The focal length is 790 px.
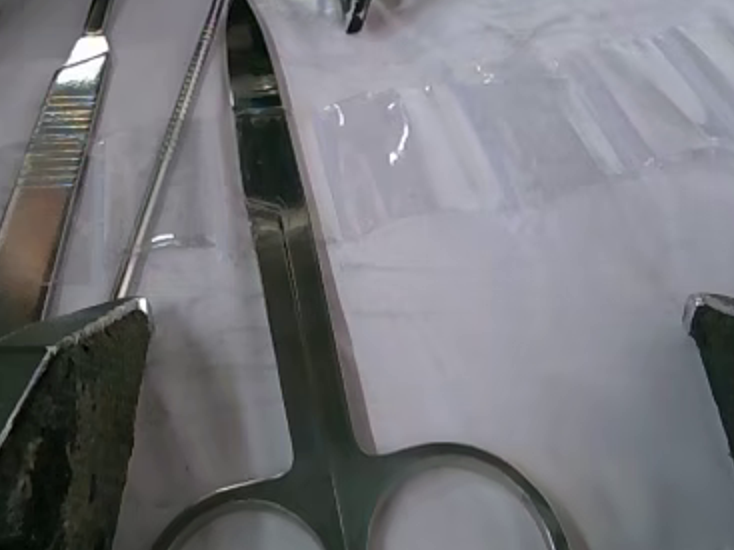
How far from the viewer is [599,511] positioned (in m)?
0.089

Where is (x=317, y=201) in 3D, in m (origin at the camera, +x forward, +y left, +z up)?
(0.119, 0.008, 0.011)

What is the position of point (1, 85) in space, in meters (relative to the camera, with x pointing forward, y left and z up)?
(0.139, 0.066, 0.034)

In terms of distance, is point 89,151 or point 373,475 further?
point 89,151

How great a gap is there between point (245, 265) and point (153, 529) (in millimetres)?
39

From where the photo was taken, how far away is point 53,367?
72 mm

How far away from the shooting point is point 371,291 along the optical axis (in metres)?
0.109

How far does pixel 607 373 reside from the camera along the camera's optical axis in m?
0.100

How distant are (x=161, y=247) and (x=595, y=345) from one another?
0.062m

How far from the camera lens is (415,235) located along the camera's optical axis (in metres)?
0.115

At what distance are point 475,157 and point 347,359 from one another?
0.137ft

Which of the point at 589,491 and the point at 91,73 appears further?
the point at 91,73

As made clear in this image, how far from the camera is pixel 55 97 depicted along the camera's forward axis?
134 mm

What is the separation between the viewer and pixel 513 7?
151 mm

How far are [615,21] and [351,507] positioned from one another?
104 millimetres

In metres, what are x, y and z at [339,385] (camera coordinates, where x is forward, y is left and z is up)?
(0.099, 0.004, -0.014)

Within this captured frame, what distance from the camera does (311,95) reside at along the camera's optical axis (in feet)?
0.445

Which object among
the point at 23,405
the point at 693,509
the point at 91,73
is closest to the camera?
the point at 23,405

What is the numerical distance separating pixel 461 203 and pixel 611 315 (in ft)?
0.091

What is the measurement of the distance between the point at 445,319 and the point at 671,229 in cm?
3.6

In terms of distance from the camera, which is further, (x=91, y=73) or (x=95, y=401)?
(x=91, y=73)

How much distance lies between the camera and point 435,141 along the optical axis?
12.7cm

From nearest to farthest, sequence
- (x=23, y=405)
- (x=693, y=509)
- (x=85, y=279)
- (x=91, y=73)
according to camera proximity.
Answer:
(x=23, y=405), (x=693, y=509), (x=85, y=279), (x=91, y=73)
